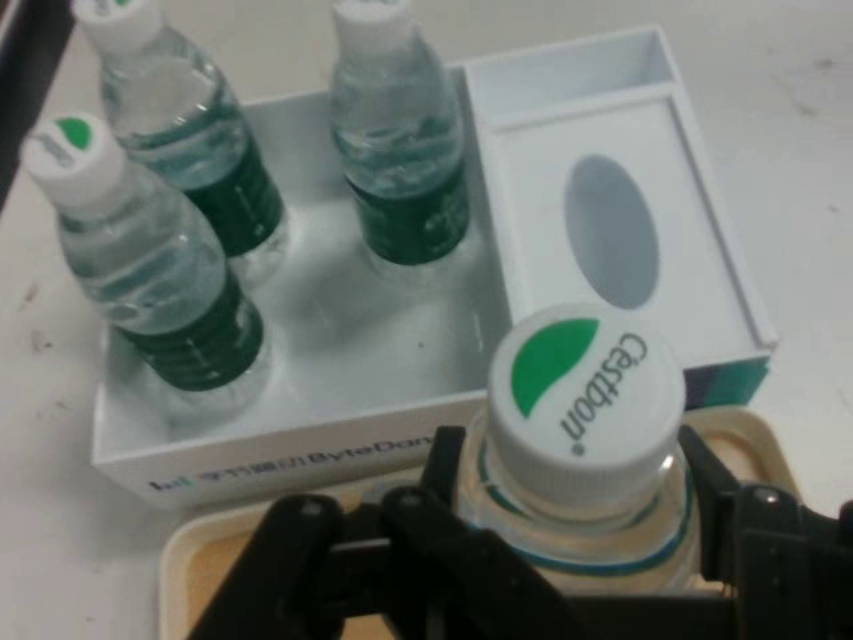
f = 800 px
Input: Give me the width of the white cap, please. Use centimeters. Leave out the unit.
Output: 3.2
